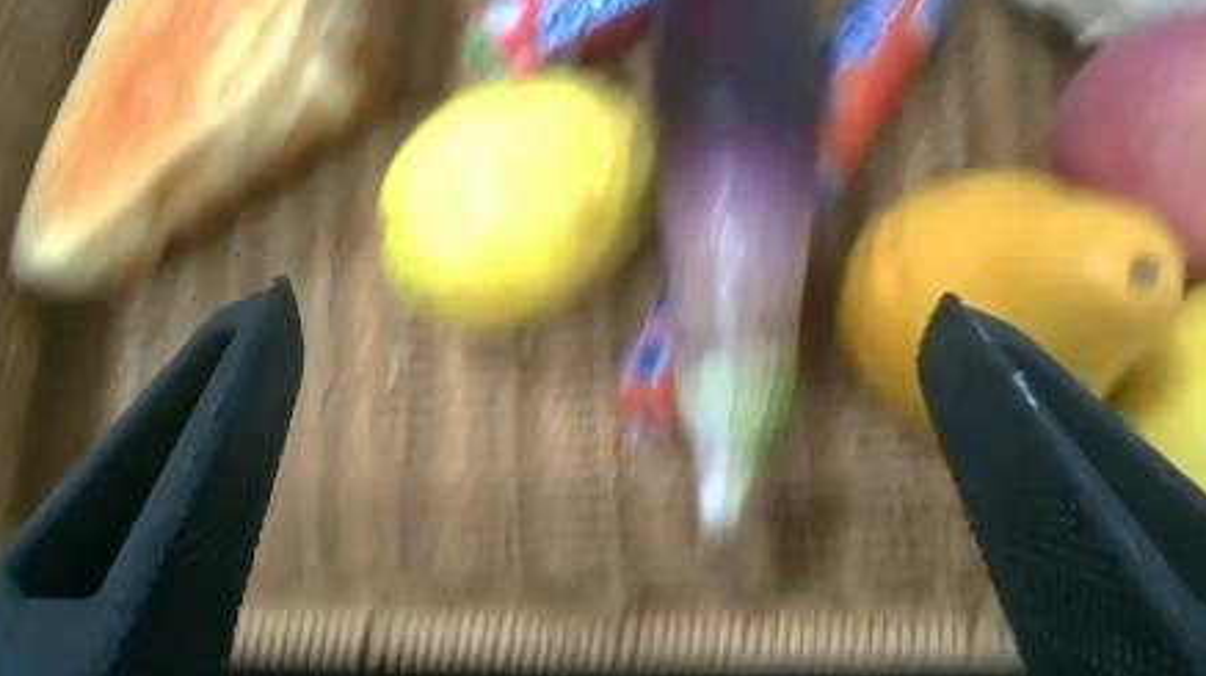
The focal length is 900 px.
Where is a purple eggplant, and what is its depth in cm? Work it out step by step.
Pixel: (735, 37)
Endpoints: (660, 230), (809, 230)
Span in pixels = 809 - 660 = 149 px
Physical span ~ 3.7 cm
Distance from the camera = focal length * physical span / span in pixels = 900 * 3.7 / 149 = 22.3 cm
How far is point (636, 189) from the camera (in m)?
0.236
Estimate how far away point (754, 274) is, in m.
0.211
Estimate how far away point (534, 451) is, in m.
0.265
